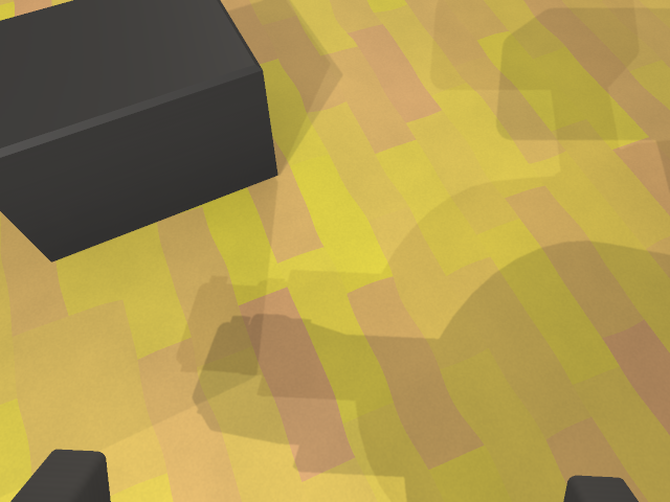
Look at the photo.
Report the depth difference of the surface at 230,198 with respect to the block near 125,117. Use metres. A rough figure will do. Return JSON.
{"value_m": 0.04}
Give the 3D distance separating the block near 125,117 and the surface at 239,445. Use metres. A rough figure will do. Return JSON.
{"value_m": 0.09}
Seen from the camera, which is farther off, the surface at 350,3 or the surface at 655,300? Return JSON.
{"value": "surface at 350,3"}
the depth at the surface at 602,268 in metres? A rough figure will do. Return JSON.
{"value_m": 0.16}
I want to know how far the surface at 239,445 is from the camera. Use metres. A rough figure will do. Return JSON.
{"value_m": 0.14}
